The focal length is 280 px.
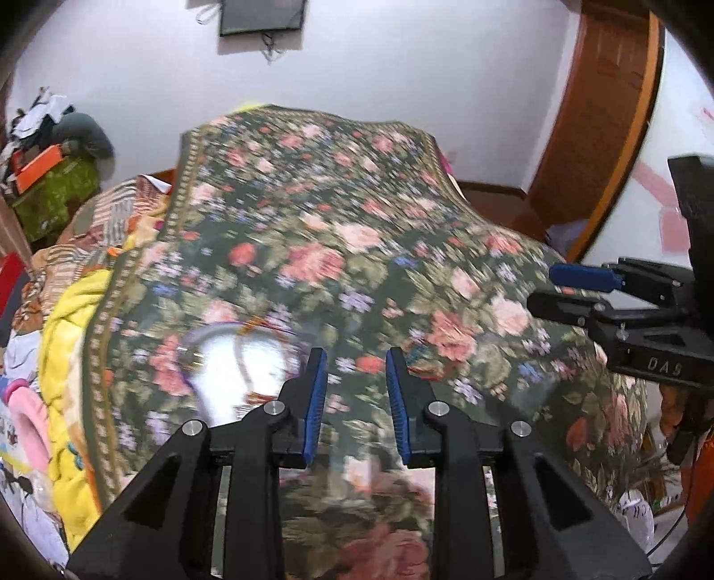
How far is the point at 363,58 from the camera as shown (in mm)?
1061

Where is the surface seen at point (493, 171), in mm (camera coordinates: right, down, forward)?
(1067, -915, 1836)

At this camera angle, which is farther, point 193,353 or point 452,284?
point 452,284

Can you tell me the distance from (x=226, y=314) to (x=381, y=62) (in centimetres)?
151.2

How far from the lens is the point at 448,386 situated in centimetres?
22.4

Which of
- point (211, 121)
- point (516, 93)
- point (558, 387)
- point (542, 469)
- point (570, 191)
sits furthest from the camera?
point (570, 191)

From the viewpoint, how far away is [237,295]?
25.2 cm

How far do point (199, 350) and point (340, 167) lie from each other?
531 mm

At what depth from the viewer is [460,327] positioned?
0.890ft

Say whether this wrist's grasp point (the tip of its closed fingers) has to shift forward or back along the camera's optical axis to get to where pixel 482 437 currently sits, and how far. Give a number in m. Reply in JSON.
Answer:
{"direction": "back", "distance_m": 0.064}

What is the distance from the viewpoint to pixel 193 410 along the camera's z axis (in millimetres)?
171

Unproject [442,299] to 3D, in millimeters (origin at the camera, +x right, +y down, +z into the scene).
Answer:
(90, 13, 283)

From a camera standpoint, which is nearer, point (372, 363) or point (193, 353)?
point (193, 353)

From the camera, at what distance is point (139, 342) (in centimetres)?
19.3

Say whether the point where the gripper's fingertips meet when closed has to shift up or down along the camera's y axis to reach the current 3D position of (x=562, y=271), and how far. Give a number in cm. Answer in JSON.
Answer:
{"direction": "up", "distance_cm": 4.6}

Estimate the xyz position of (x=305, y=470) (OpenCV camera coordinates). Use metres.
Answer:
(-0.037, 0.127, 0.157)

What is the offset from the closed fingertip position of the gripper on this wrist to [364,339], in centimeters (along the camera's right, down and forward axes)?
(0.6, 1.3, 11.7)

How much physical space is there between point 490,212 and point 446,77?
3.238 ft

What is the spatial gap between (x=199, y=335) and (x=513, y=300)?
1.010 ft

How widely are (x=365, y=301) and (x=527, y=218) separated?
83.27 inches

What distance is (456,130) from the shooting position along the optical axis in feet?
4.986

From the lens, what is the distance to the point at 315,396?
88 mm

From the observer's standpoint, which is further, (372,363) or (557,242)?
(557,242)

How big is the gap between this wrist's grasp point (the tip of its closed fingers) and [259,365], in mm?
97

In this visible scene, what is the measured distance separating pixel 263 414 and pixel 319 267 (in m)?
0.203

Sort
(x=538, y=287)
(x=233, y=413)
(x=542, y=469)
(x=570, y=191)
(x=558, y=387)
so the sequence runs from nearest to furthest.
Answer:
(x=542, y=469) < (x=233, y=413) < (x=558, y=387) < (x=538, y=287) < (x=570, y=191)

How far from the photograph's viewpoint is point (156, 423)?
15.2cm
